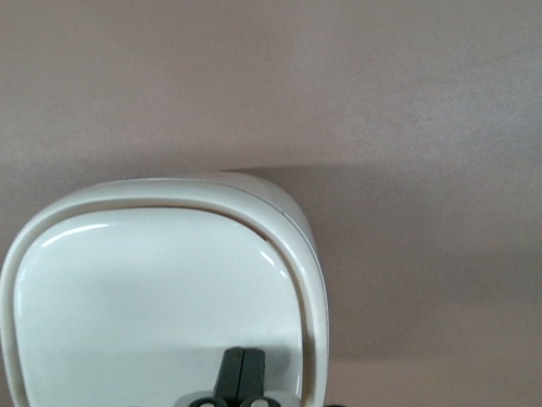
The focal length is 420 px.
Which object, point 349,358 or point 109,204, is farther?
point 349,358

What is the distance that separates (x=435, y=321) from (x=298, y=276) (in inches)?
7.25

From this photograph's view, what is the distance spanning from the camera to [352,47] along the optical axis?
269 mm

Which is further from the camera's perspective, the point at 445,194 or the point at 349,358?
the point at 349,358

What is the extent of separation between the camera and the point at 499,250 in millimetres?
279

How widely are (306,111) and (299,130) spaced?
0.53 inches

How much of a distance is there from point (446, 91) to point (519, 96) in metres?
0.05

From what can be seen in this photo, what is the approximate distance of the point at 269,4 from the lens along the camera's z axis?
269 millimetres

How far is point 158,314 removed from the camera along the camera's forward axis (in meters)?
0.15

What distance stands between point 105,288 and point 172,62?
0.18 meters

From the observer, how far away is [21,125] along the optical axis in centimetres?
29.3

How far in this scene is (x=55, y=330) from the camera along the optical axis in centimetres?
15.7

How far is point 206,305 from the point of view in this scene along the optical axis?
15.1 centimetres

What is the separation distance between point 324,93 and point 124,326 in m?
0.19

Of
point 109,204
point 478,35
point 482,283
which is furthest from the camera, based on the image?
point 482,283

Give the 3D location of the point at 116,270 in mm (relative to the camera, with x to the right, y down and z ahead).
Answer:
(-56, 24, 151)

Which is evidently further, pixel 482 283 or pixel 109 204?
pixel 482 283

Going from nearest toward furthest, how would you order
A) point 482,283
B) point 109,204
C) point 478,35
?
point 109,204 → point 478,35 → point 482,283

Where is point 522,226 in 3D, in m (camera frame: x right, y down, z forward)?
(0.168, 0.015, 0.276)

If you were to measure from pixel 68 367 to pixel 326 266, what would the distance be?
0.18 metres

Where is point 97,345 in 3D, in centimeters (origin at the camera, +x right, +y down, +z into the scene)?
(-6.6, 5.4, 15.8)

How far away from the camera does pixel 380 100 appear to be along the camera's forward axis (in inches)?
10.71

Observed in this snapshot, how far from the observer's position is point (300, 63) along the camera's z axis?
273 mm
